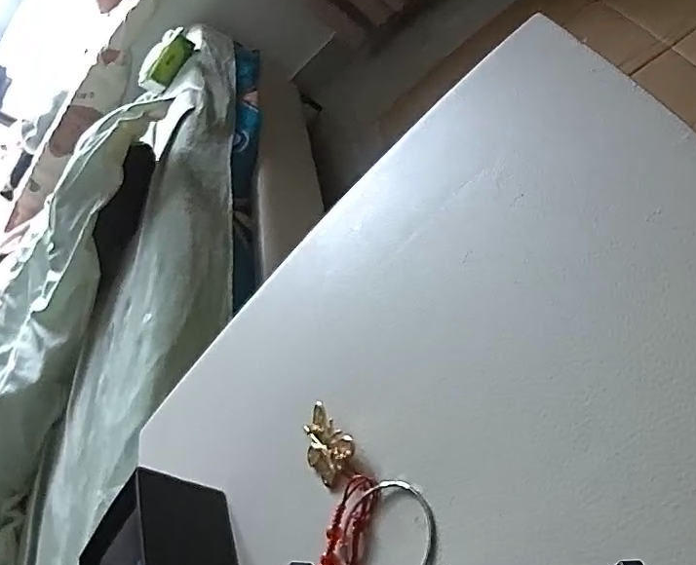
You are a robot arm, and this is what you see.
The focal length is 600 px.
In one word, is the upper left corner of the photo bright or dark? Bright
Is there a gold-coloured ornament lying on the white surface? Yes, a gold-coloured ornament is lying on the white surface.
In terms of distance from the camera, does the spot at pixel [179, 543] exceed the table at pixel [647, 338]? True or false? True
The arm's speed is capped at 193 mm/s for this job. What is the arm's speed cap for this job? The arm's speed is capped at 193 mm/s.
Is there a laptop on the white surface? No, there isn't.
